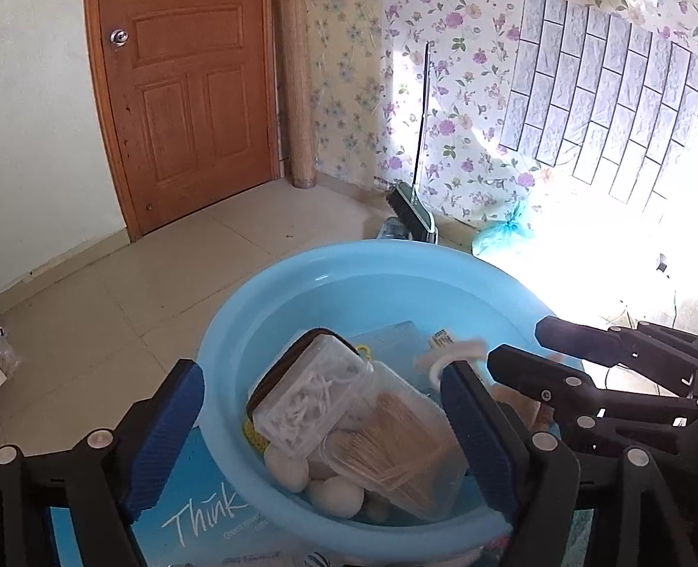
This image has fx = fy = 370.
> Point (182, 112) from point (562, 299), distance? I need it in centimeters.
169.2 centimeters
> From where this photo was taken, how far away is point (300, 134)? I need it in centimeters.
168.9 centimeters
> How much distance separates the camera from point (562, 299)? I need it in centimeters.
117.9 centimeters
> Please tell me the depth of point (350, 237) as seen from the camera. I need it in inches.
58.9 inches
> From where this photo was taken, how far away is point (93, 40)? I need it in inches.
33.8 inches
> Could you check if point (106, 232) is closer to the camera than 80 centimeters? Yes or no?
No
